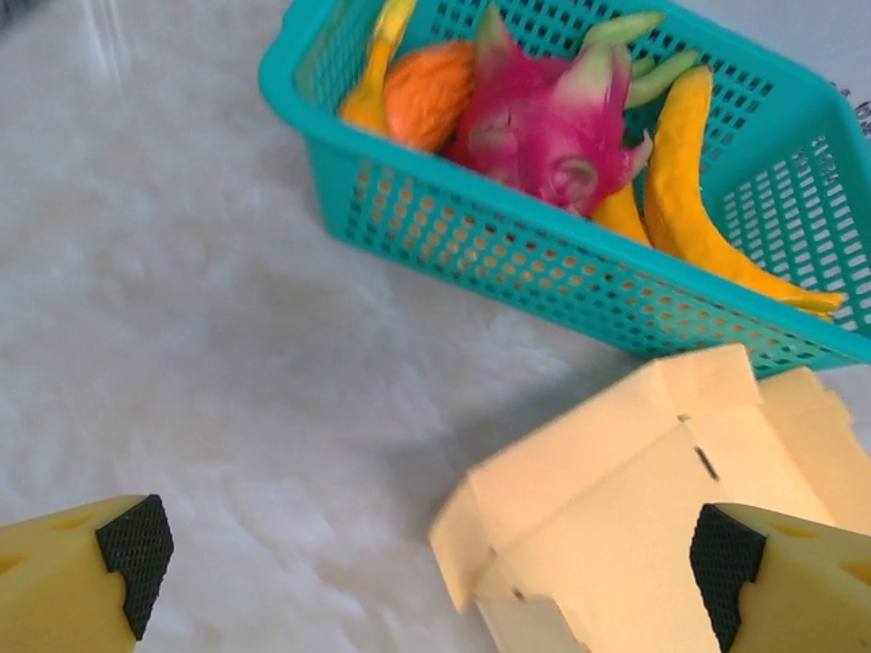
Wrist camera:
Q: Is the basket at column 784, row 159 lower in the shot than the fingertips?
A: no
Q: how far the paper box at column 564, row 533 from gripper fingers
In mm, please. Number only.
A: 189
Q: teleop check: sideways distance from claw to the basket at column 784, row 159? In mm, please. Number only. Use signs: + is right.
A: 262
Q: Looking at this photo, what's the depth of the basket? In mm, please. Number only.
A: 392
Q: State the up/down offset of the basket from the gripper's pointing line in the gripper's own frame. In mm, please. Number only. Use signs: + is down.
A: -14
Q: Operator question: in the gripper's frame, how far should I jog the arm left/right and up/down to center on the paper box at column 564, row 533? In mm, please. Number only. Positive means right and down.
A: 65, 130
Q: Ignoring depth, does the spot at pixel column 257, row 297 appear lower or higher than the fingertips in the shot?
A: higher
